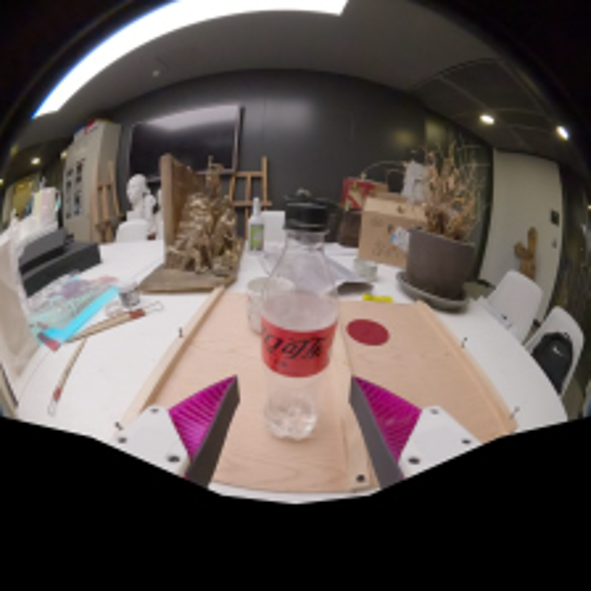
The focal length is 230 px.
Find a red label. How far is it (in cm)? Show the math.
Pixel: (294, 354)
Edge pixels: (262, 345), (327, 352)
Apparent size = sqrt((327 - 262)**2 + (352 - 345)**2) = 65 px
Actual size ~ 5.1 cm
Distance from the camera = focal length * actual size / apparent size = 230 * 5.1 / 65 = 18.0 cm
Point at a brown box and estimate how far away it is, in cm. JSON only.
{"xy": [383, 215], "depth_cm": 83.9}
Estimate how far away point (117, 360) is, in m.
0.300
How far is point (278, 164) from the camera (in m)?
2.201
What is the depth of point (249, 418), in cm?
25.3
